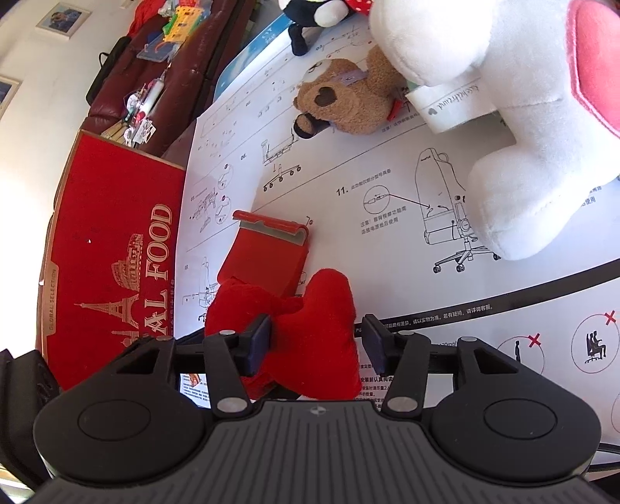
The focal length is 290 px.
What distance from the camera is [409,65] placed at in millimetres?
89

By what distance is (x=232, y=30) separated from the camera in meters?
1.438

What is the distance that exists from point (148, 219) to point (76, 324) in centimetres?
18.8

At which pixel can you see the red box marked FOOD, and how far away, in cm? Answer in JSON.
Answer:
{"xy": [116, 247], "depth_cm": 32.8}

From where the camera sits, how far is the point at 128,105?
133.7 centimetres

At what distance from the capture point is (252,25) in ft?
5.484

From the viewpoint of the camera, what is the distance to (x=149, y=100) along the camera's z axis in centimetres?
125.1

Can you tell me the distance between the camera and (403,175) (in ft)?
0.598

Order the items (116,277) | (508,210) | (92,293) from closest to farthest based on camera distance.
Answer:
(508,210)
(92,293)
(116,277)

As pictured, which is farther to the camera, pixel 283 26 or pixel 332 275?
pixel 283 26

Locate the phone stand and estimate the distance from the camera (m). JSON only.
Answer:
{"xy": [267, 251], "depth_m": 0.244}

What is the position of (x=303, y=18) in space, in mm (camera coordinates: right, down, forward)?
(-15, -251, 237)

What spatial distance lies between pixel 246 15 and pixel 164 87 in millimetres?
926

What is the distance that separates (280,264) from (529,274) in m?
0.177

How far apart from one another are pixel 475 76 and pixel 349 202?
12.8cm

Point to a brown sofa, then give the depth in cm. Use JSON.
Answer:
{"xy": [183, 80], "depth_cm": 118.1}

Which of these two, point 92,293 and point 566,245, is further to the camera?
point 92,293

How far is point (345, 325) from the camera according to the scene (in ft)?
0.427

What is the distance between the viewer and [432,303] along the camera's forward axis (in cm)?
15.3

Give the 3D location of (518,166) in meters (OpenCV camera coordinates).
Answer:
(0.084, -0.036, 0.097)

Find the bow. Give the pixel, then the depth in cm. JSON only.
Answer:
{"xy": [310, 337], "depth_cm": 12.3}
